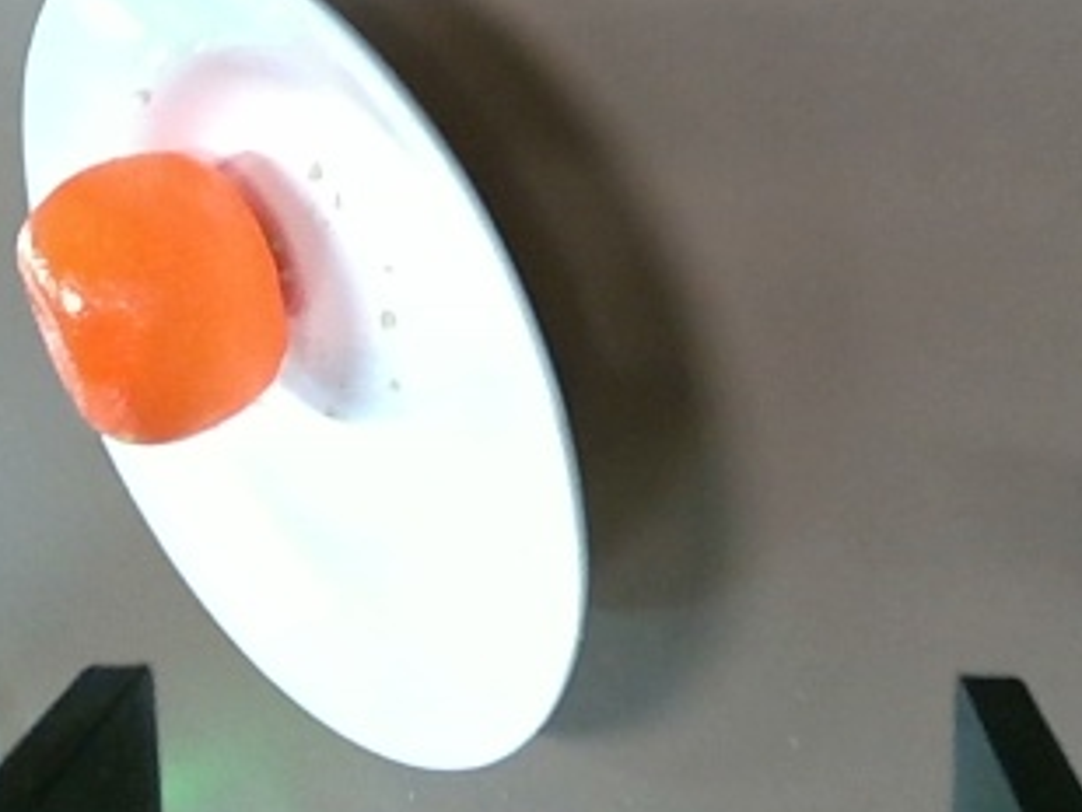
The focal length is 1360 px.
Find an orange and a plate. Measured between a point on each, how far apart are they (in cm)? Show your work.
Orange: at (145, 260), depth ≈ 31.2 cm
Plate: at (379, 530), depth ≈ 35.1 cm
Difference in the image plane ≈ 8.5 cm
Depth difference = 35.1 - 31.2 = 3.9 cm
Distance = sqrt(difference in the image plane^2 + depth difference^2) = sqrt(8.5^2 + 3.9^2) = 9.4 cm
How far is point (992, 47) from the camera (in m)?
0.207
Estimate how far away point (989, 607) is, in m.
0.241
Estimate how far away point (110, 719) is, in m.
0.137
